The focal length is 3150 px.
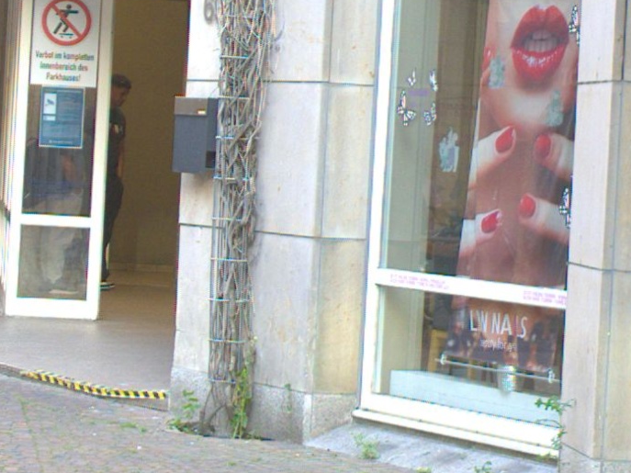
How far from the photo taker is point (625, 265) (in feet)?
40.8

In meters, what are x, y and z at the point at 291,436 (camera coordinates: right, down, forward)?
(-0.12, 0.98, 15.48)

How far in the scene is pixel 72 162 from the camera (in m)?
25.3

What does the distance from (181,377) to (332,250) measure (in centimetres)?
289

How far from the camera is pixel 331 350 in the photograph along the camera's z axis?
15203 millimetres

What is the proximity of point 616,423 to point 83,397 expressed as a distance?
17.6ft

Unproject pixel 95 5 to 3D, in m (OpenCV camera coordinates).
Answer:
(-1.53, -1.60, 21.90)

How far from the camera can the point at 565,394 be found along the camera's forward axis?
1434 centimetres

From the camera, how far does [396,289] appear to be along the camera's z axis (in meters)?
15.1

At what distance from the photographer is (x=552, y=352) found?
1406 cm

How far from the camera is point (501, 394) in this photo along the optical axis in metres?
14.6

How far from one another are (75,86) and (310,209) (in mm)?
6741

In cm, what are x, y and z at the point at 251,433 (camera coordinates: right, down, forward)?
(-32, 97, 1571)

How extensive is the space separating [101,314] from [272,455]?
24.4 ft

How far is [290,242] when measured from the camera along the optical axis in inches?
612

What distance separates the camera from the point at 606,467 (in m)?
12.5
